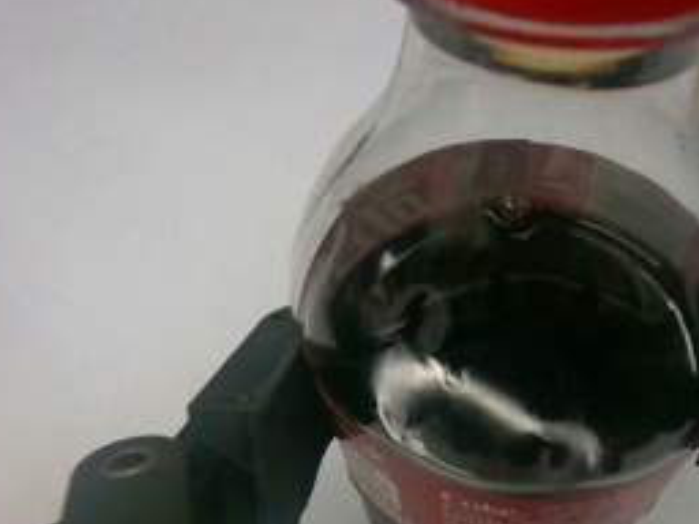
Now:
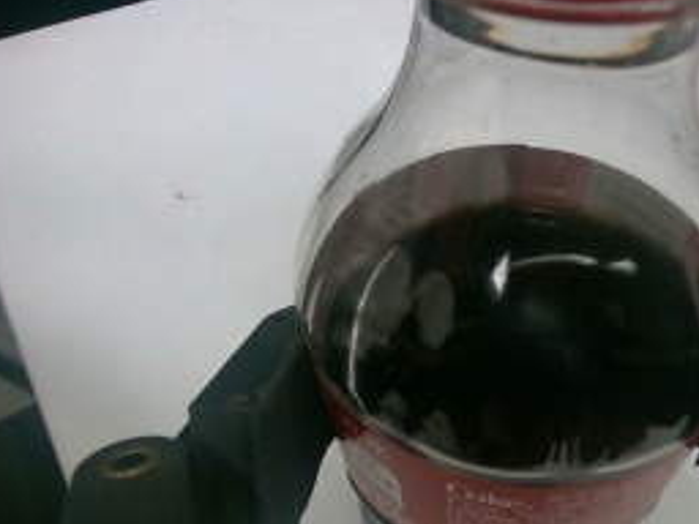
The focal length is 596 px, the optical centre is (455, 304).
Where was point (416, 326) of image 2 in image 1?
moved
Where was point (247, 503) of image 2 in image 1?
on the gripper
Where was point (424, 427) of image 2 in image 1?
moved
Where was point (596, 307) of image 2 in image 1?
moved
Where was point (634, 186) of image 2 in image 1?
moved
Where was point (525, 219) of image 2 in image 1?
moved
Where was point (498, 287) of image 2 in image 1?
moved
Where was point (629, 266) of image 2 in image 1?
moved
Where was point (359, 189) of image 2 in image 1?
moved
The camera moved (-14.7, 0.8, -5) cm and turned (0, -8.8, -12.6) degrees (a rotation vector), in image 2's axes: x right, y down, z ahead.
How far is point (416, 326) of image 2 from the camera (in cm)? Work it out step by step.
Match in image 1: it moved, so can't triangulate
Depth ≈ 7.2 cm
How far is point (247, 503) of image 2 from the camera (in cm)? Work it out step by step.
Match in image 1: it moves with the camera, so can't triangulate
Depth ≈ 7.7 cm
